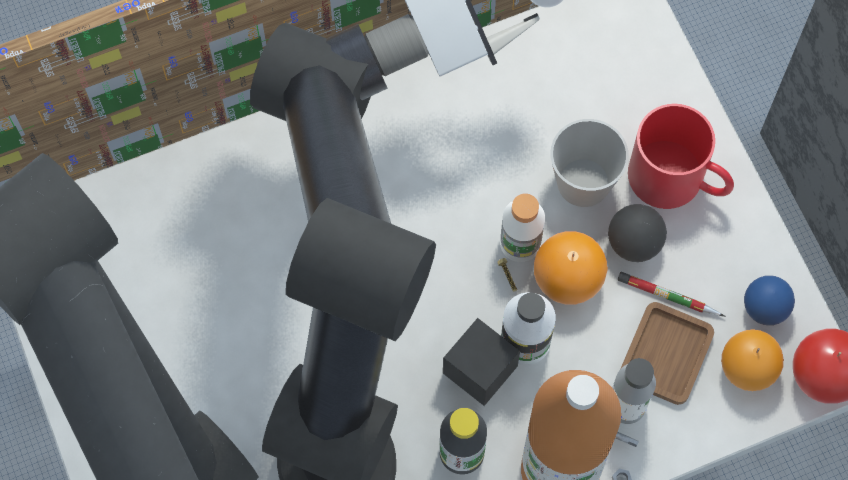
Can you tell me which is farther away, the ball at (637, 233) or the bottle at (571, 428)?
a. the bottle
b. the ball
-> b. the ball
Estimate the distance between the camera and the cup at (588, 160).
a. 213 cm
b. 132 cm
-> a. 213 cm
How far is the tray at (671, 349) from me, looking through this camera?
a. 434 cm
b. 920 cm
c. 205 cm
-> c. 205 cm
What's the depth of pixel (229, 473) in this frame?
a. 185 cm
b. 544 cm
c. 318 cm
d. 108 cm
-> a. 185 cm
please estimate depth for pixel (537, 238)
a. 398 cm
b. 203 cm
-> b. 203 cm
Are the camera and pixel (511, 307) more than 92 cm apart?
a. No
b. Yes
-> b. Yes
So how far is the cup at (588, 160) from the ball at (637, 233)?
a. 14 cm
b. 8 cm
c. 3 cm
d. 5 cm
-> a. 14 cm
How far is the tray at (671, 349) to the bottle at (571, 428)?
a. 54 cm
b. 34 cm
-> b. 34 cm
